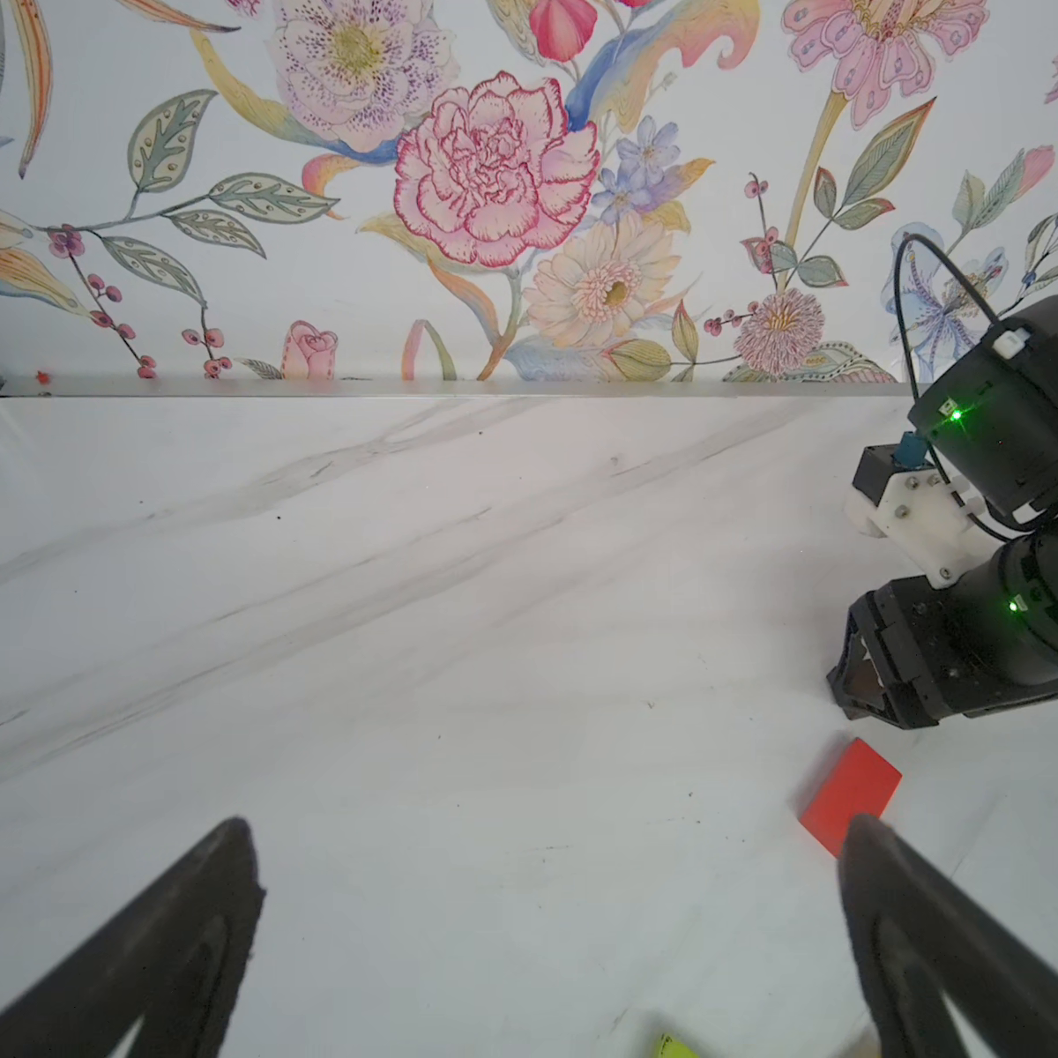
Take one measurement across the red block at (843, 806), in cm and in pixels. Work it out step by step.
Physical span ≈ 6.1 cm
Endpoints: (819, 840), (880, 756)
Span in the image = √((880 − 819)² + (840 − 756)²) = 104 px
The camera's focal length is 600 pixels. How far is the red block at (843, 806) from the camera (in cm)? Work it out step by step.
Distance from the camera = focal length × physical span / span in the image = 600 × 6.1 / 104 = 35.2 cm
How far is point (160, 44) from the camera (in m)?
0.38
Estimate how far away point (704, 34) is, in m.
0.42
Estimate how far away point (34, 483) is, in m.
0.43
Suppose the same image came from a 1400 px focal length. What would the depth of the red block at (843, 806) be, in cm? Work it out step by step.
Distance from the camera = focal length × physical span / span in the image = 1400 × 6.1 / 104 = 82.1 cm
